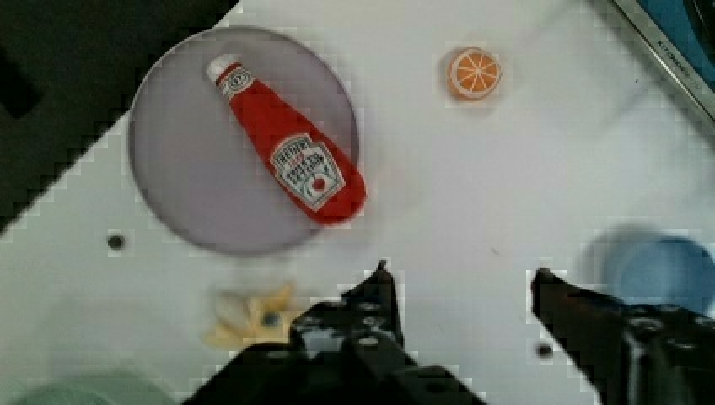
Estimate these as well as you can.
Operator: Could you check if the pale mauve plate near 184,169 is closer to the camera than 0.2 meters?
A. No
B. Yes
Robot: A.
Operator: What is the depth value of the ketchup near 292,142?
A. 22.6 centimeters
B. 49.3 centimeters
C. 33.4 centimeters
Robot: B.
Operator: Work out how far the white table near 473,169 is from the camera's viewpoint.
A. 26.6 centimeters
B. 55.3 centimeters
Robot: B.
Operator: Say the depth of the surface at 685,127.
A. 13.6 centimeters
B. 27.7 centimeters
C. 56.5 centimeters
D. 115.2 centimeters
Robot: C.
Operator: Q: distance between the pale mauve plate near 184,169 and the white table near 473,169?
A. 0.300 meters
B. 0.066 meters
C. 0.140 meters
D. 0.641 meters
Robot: A.
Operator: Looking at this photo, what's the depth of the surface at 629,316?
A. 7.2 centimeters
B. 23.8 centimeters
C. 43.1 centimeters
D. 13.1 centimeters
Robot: D.
